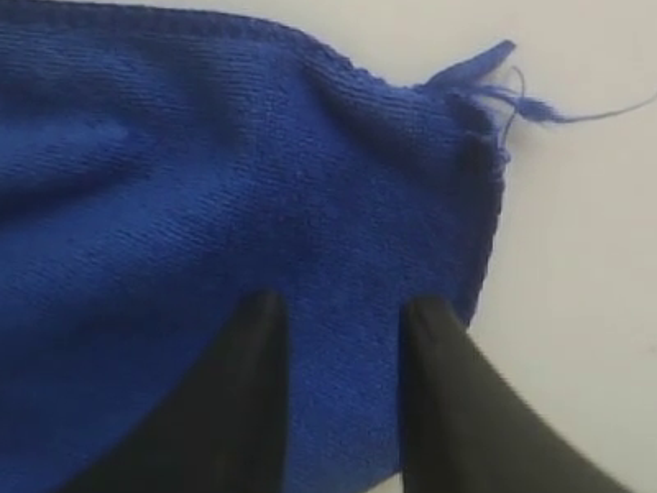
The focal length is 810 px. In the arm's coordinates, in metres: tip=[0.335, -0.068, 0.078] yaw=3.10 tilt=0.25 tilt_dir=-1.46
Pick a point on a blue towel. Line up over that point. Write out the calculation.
Blue towel: pixel (58, 184)
Spot straight below the gripper: (343, 246)
Error right in the image: about -0.066 m
Error up in the image: about 0.014 m
Image right, in the arm's axes = (cos(yaw), sin(yaw)) = (cos(3.10), sin(3.10)) = (-0.999, 0.042)
Image up, in the arm's axes = (-sin(yaw), cos(yaw)) = (-0.042, -0.999)
Move = error right * image right + error up * image up = -0.066 * (-0.999, 0.042) + 0.014 * (-0.042, -0.999) = (0.065, -0.017) m
New position = tip + move = (0.335, -0.068) + (0.065, -0.017) = (0.400, -0.085) m
Distance to move = sqrt(0.065^2 + (-0.017)^2) = 0.067 m
Lined up before the move (within 0.02 m)? 0.067 >= 0.02, so no
